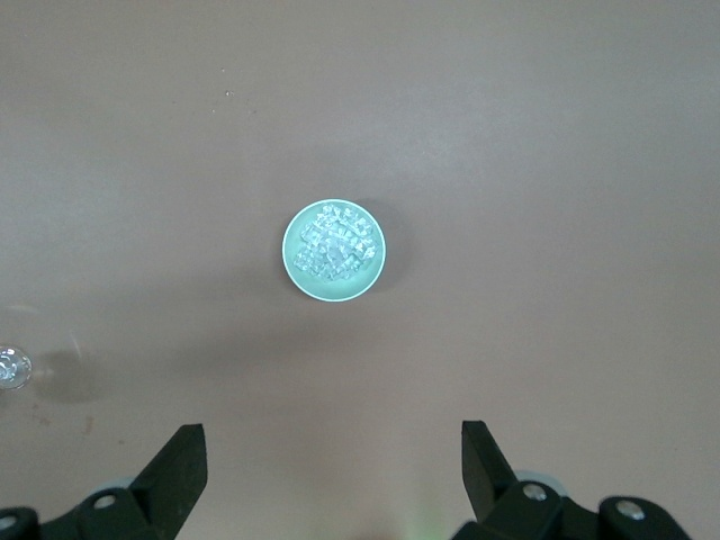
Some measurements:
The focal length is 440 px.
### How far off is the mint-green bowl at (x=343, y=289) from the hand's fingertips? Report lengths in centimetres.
43.3

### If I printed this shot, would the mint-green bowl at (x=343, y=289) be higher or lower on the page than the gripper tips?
higher

